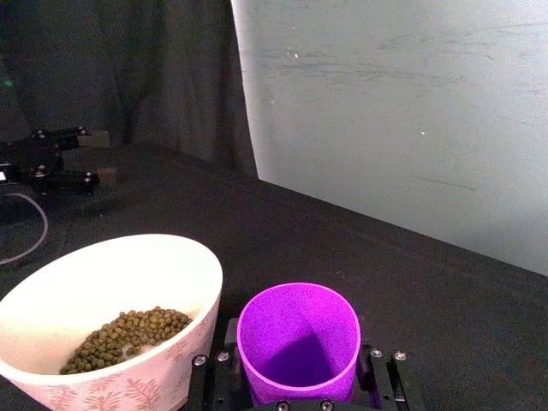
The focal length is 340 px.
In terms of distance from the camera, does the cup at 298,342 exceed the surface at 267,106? no
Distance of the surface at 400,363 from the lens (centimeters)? The surface at 400,363 appears at a camera distance of 13.3 centimetres.
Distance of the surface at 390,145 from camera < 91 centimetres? yes
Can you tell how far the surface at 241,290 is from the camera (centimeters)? The camera is separated from the surface at 241,290 by 32.8 centimetres.
